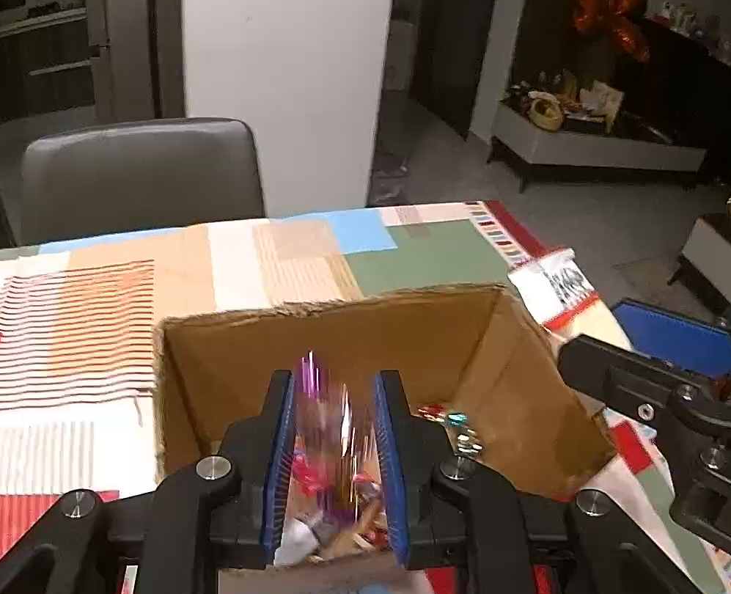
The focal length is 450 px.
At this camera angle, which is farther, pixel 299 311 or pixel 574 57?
pixel 574 57

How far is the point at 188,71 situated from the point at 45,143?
2.278ft

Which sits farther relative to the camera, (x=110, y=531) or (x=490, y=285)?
(x=490, y=285)

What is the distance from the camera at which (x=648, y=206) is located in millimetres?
2507

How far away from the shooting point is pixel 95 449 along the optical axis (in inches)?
12.52

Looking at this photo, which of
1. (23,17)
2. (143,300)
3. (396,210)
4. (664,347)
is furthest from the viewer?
(23,17)

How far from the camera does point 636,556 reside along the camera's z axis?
57mm

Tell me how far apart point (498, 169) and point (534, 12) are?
0.954 m

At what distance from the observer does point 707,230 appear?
62.07 inches

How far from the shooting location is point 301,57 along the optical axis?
45.42 inches

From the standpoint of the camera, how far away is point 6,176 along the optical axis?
1871 mm

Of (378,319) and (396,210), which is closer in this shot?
(378,319)

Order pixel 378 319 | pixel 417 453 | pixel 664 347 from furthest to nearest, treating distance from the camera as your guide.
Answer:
pixel 378 319
pixel 664 347
pixel 417 453

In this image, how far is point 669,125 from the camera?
2593 millimetres

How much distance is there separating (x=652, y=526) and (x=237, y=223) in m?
0.600

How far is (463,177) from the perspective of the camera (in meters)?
2.353

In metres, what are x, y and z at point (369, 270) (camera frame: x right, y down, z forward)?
(0.005, -0.032, 0.542)

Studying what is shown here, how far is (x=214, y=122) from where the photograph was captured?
58.5 cm

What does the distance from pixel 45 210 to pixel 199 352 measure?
0.475 metres

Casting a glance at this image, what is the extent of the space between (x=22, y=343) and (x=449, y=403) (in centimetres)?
44.0

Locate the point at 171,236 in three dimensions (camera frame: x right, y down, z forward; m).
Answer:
(-0.247, -0.076, 0.536)

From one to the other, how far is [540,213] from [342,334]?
216.1 centimetres

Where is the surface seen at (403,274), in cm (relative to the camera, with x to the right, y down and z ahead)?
(4.6, -2.7, 54.3)
